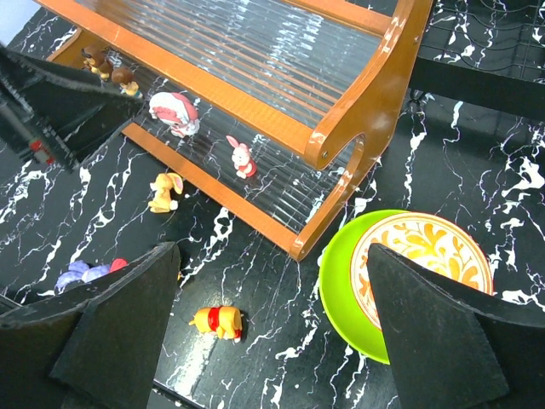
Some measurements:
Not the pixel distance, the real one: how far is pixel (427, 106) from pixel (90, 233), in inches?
17.8
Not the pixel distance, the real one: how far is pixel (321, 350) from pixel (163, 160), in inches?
11.3
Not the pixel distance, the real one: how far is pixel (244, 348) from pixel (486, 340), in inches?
12.0
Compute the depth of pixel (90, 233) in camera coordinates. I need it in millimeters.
415
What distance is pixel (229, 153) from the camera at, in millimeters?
430
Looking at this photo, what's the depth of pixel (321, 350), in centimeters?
32.5
